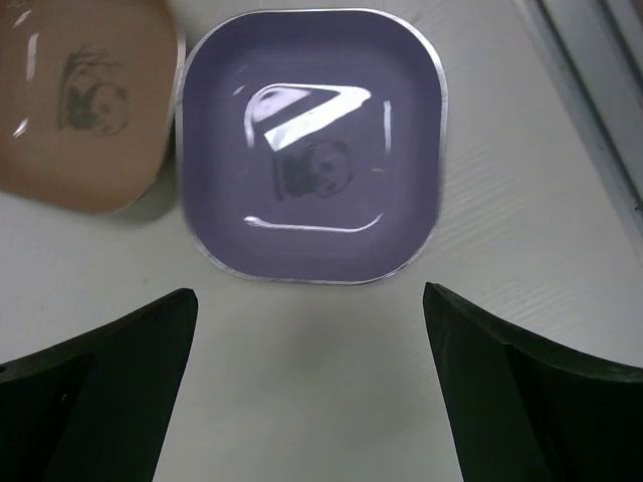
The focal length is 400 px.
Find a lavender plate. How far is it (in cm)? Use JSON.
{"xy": [311, 117], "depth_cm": 23.9}
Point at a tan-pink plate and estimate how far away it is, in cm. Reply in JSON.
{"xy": [90, 67], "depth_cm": 25.1}
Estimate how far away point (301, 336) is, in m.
0.26
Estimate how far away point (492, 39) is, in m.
0.23
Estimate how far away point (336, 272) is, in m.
0.23
